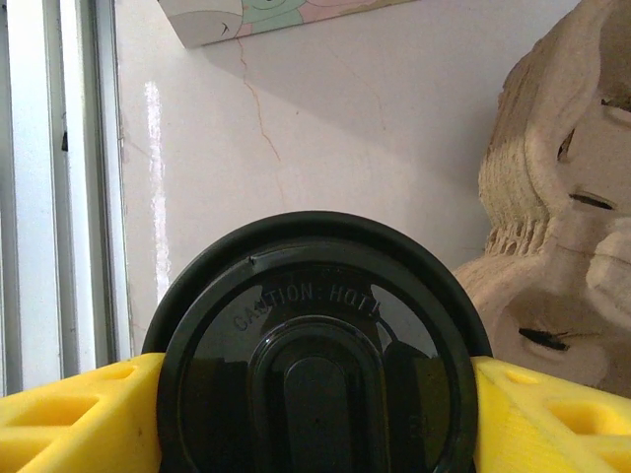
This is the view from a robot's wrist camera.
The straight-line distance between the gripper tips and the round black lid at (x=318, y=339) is 2 cm.
